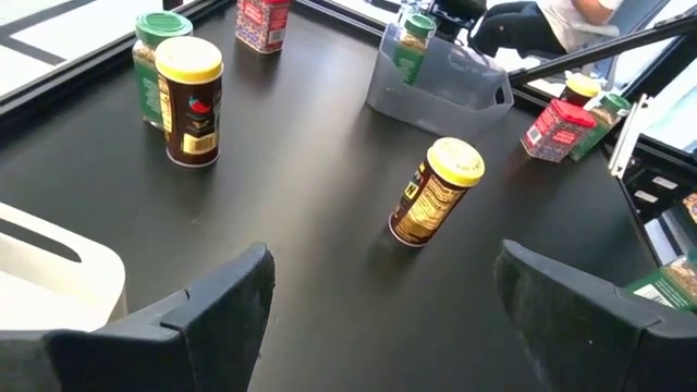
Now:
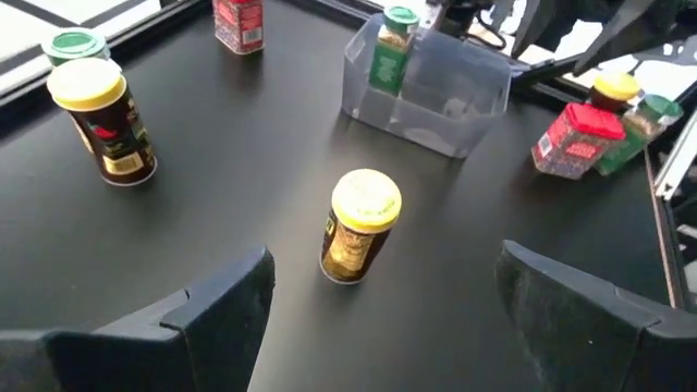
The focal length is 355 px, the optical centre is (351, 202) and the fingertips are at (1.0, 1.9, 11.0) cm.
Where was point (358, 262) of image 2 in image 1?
[439, 221]
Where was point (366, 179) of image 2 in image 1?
[454, 144]
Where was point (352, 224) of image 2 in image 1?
[452, 178]
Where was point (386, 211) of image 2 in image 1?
[477, 168]
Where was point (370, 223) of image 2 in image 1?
[467, 177]
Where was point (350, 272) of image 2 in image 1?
[426, 232]
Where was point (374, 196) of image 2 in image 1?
[465, 156]
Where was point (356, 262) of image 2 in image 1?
[438, 220]
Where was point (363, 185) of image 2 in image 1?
[454, 149]
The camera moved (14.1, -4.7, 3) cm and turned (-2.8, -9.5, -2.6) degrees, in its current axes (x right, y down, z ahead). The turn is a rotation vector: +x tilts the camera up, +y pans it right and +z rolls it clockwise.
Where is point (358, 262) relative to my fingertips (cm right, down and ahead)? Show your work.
In image 1: (439, 221)
Lens distortion: small
Corrected for the turn = (439, 221) rotated by (2.8, 9.5, 2.6) degrees = (504, 210)
Shift in x = 504 - 358 = 146 px
Pixels from centre = 504 - 351 = 153 px
Depth = (focal length × move right - pixels from centre × move ahead) / shift = (355 × 14.1 - 153 × 3) / 146 = (5005.5 - 459) / 146 = 4546.5 / 146 = 31.1 cm
Right of the camera = (x - centre x) × depth / focal length = (358 - 351) × 31.1 / 355 = 0.6 cm
Down from the camera = (y - centre y) × depth / focal length = (262 - 202) × 31.1 / 355 = 5.3 cm
Offset = (right, down, depth) - fingertips = (0.6, 5.3, 31.1) - (1.0, 1.9, 11.0) = (-0.4, 3.4, 20.1) cm
Would closing now pinch that exact spot? no
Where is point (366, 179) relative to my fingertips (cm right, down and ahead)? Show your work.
In image 1: (454, 144)
Lens distortion: small
Corrected for the turn = (454, 144) rotated by (2.8, 9.5, 2.6) degrees = (526, 128)
Shift in x = 526 - 366 = 160 px
Pixels from centre = 526 - 351 = 175 px
Depth = (focal length × move right - pixels from centre × move ahead) / shift = (355 × 14.1 - 175 × 3) / 160 = (5005.5 - 525) / 160 = 4480.5 / 160 = 28.0 cm
Right of the camera = (x - centre x) × depth / focal length = (366 - 351) × 28.0 / 355 = 1.2 cm
Down from the camera = (y - centre y) × depth / focal length = (179 - 202) × 28.0 / 355 = -1.8 cm
Offset = (right, down, depth) - fingertips = (1.2, -1.8, 28.0) - (1.0, 1.9, 11.0) = (0.2, -3.7, 17.0) cm
Would closing now pinch that exact spot? no
